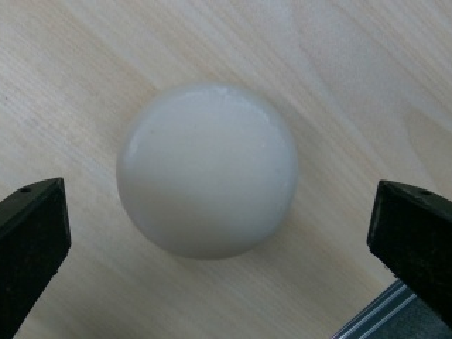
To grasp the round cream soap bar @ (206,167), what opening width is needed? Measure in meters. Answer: 0.062 meters
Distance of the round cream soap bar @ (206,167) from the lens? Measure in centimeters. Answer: 10.2 centimeters
